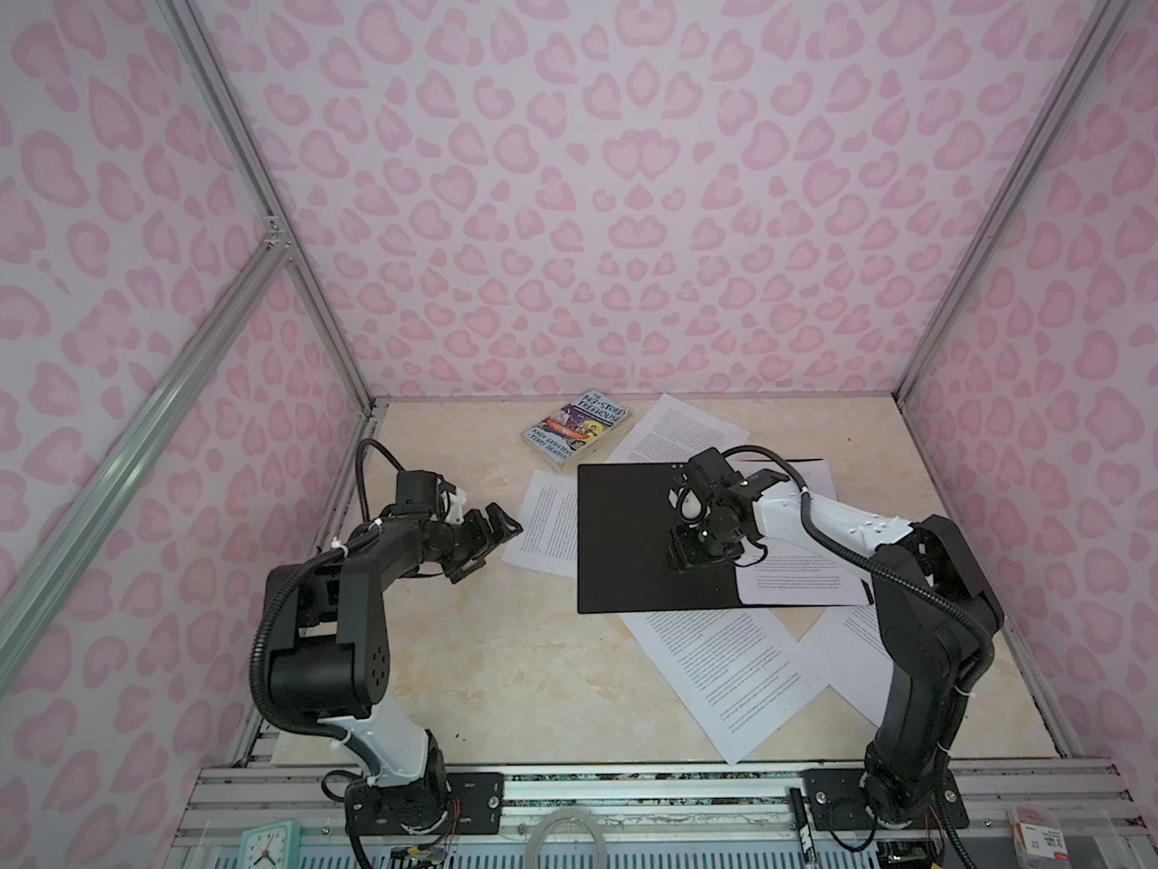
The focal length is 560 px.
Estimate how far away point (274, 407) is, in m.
0.962
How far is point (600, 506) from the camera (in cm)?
104.8
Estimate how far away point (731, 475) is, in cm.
76.8
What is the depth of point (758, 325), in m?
1.137
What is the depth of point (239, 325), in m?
0.812
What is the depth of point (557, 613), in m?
0.923
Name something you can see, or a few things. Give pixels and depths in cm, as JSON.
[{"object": "colourful paperback book", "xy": [579, 423], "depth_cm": 115.5}]
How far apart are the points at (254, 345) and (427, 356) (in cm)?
34.0
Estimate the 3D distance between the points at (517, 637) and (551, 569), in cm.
12.8
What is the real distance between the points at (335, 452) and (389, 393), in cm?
18.2
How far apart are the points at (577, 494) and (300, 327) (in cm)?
59.3
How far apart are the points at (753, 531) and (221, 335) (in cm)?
75.9
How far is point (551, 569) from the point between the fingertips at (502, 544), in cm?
9.5
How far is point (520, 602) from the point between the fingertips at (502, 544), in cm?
10.1
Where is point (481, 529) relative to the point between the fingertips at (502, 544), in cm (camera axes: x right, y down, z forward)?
-1.2, -4.1, -10.2
